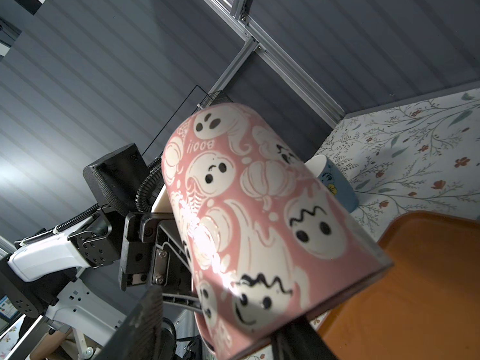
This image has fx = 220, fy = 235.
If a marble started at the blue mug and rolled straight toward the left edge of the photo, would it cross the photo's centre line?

yes

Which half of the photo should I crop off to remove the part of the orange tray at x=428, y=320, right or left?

right

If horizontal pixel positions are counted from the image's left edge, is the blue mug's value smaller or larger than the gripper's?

larger

